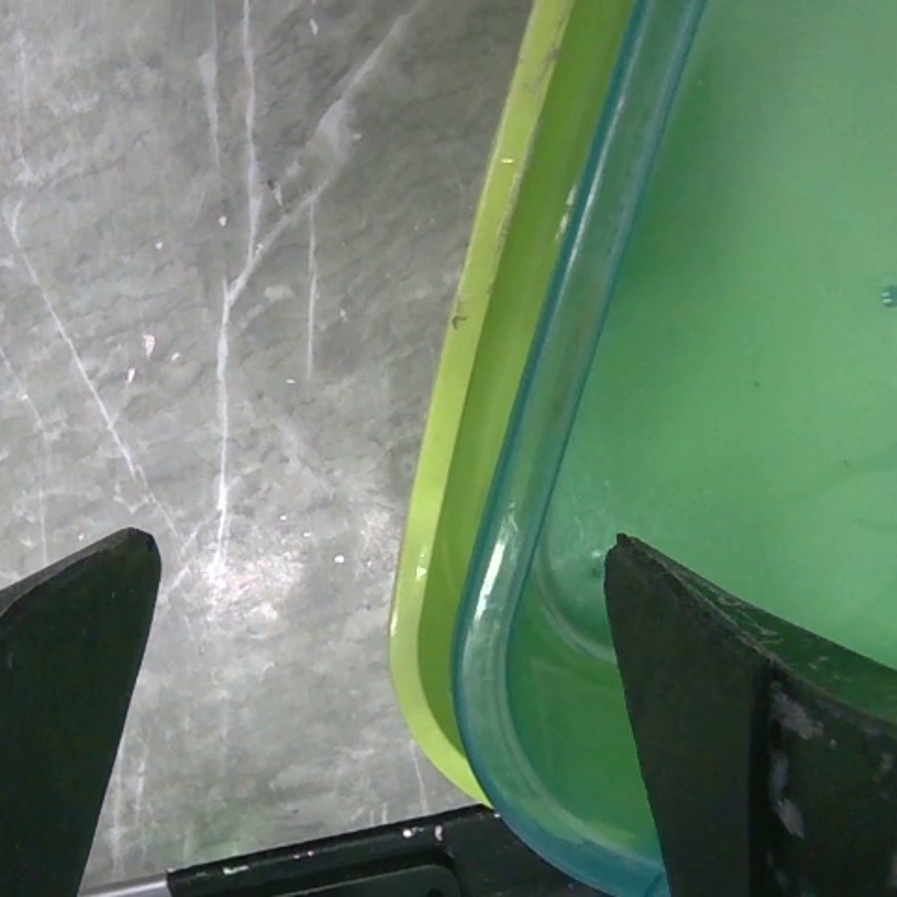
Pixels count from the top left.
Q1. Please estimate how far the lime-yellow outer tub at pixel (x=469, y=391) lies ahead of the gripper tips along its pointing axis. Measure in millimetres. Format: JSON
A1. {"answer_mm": 57}

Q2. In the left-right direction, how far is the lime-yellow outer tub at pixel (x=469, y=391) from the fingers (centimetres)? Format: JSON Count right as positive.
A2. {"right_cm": 2.0}

